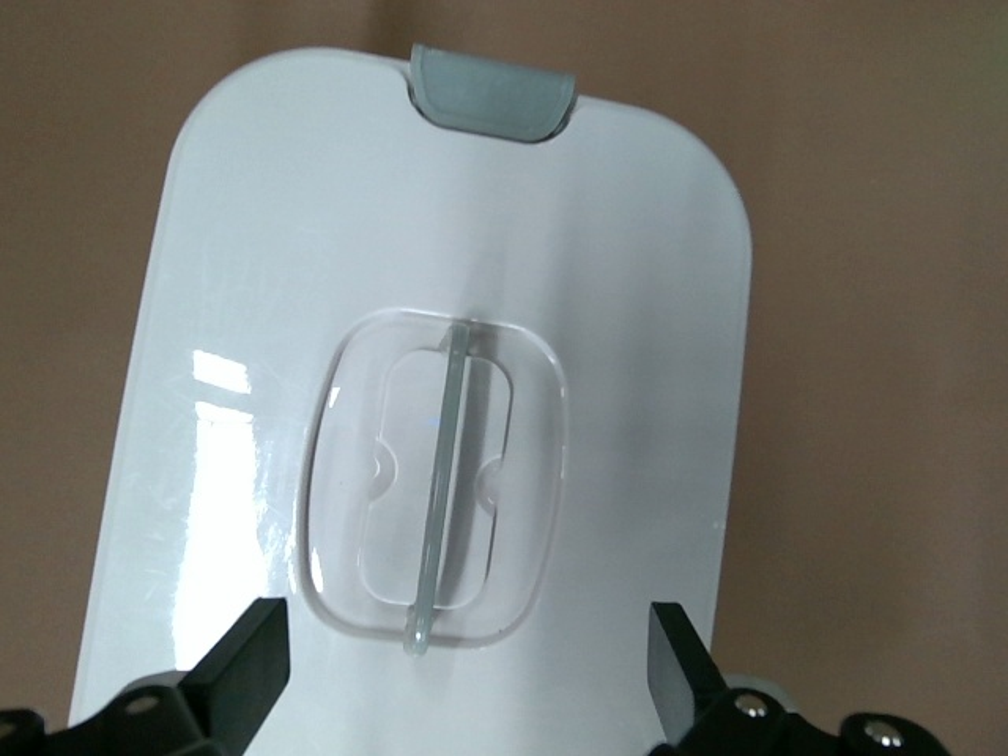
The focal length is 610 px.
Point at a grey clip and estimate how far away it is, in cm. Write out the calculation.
Position in the image: (463, 93)
Edges: (411, 82), (568, 113)
Apparent size = sqrt((568 - 411)^2 + (113 - 82)^2) = 160 px
Physical size ≈ 6.4 cm
Depth = focal length * physical size / apparent size = 610 * 6.4 / 160 = 24.4 cm
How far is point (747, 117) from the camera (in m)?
0.41
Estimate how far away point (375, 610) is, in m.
0.23
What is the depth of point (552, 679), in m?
0.24
